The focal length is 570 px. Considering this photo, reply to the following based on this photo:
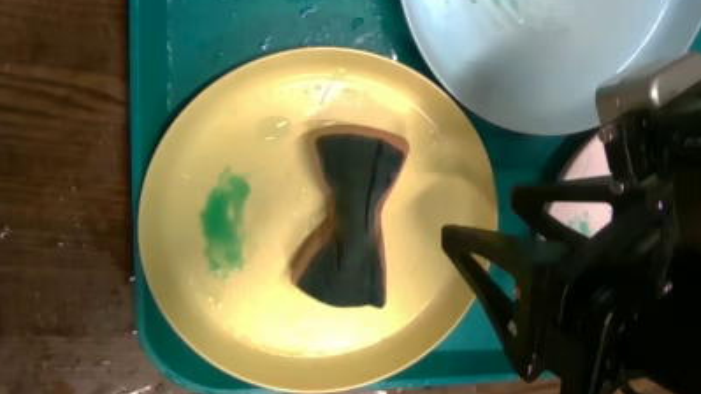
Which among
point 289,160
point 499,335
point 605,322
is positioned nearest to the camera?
point 605,322

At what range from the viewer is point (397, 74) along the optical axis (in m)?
0.293

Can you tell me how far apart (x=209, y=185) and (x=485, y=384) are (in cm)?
21.8

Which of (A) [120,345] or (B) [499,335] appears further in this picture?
(A) [120,345]

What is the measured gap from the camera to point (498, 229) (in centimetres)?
32.1

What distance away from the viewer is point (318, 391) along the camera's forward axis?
31.9 centimetres

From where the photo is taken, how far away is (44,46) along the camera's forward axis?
0.924 feet

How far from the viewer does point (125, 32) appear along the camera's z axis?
286 millimetres

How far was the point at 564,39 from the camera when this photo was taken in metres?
0.316

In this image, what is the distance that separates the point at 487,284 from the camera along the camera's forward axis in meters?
0.260

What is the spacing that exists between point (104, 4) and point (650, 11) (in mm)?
287

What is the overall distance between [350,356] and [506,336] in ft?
0.382

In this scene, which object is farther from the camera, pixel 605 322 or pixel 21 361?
pixel 21 361

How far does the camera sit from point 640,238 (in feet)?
0.651

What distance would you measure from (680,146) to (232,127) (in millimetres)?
205

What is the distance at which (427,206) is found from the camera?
32.7 cm

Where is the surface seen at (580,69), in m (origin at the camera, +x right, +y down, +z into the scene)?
(0.133, -0.074, 0.321)

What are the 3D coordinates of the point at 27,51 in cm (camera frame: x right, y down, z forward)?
(-14.4, -6.5, 28.1)

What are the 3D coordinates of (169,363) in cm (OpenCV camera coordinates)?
(-9.5, 8.8, 31.1)

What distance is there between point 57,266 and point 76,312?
2.6 cm

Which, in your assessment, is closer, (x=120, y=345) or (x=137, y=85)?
(x=137, y=85)

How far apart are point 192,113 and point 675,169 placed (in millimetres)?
210

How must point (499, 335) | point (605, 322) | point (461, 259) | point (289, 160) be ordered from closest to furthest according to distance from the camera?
point (605, 322) < point (499, 335) < point (461, 259) < point (289, 160)
